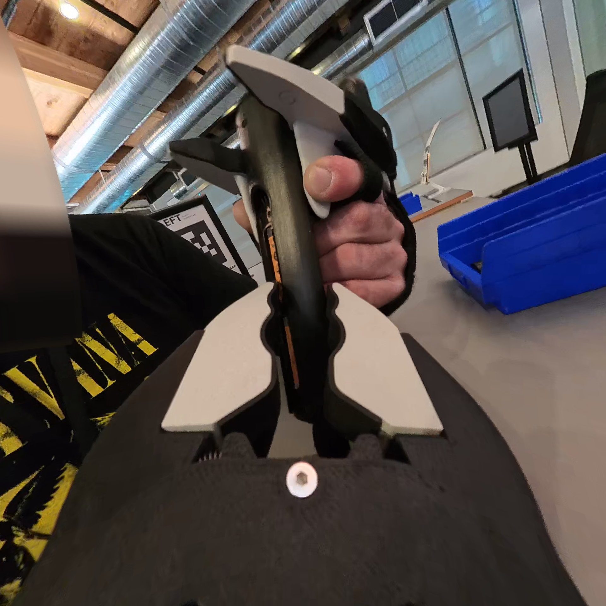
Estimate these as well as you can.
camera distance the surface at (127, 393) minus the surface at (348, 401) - 0.227 m
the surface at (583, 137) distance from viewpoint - 1.029 m
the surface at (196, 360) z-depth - 0.080 m
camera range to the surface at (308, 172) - 0.126 m
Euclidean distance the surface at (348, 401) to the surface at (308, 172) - 0.108 m
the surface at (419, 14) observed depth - 3.179 m
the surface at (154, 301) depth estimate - 0.351 m
